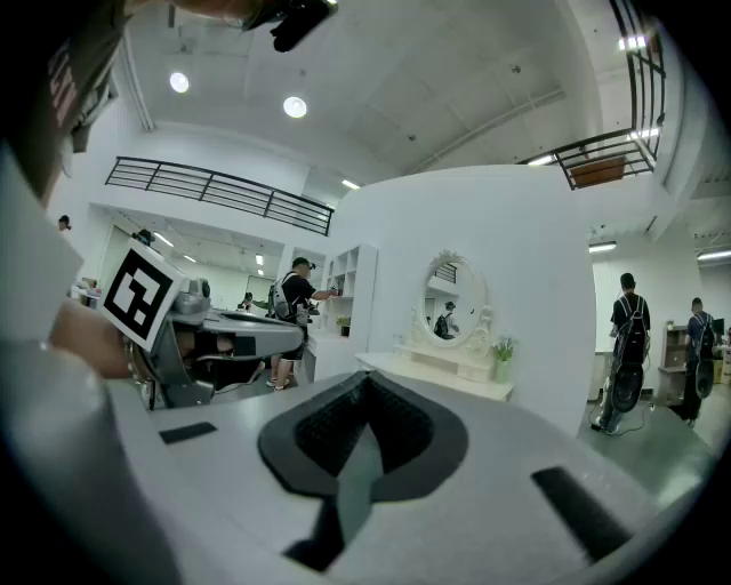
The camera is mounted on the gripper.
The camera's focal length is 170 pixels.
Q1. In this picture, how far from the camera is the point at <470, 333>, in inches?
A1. 37.8 in or so.

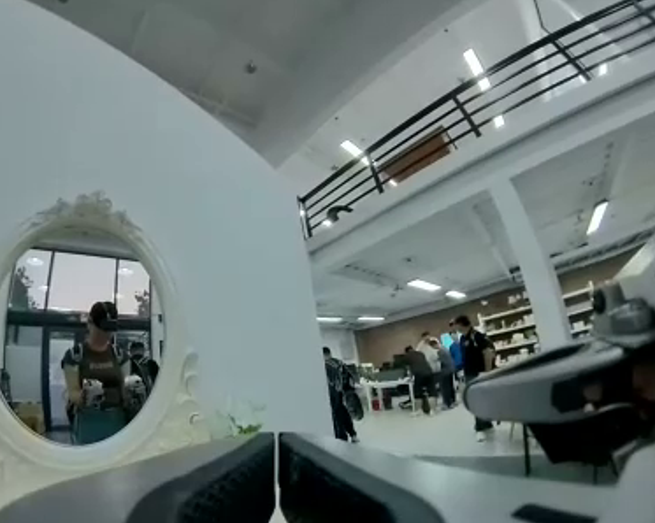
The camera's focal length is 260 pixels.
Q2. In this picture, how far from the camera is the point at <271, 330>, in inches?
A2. 35.9 in or so.

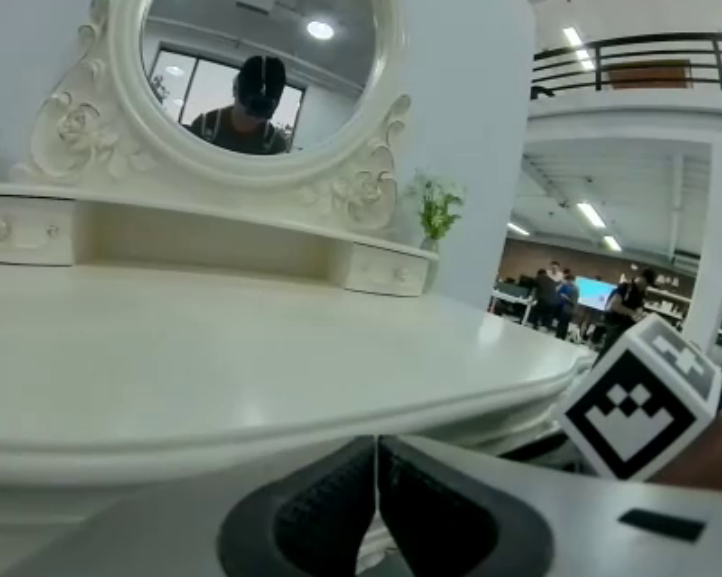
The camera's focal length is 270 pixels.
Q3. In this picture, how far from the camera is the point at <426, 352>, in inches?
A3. 9.1 in or so.

